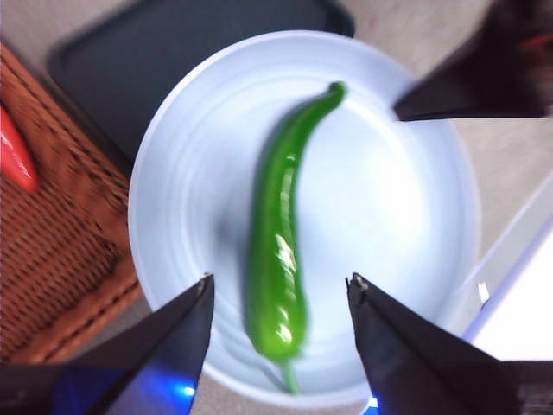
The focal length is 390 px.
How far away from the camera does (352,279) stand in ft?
0.417

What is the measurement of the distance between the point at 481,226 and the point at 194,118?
30.6 cm

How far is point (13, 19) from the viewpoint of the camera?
0.351 m

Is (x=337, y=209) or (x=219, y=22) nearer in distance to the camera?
(x=337, y=209)

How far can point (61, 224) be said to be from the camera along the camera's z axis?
1.012 feet

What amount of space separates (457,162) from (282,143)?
0.356ft

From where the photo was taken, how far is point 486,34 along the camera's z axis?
0.195 meters

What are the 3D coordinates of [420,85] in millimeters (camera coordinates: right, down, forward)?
(78, -70, 225)

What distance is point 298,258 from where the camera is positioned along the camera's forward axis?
214 millimetres

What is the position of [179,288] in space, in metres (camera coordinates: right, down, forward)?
(-0.059, 0.045, 0.222)

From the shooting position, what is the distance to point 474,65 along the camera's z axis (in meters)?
0.204

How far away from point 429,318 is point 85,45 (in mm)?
359

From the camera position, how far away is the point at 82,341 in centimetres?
24.5

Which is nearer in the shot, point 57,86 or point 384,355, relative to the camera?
point 384,355

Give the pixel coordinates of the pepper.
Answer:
(282, 251)

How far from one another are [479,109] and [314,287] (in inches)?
5.32

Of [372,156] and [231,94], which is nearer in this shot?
[231,94]

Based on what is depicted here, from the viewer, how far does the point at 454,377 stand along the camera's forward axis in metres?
0.070
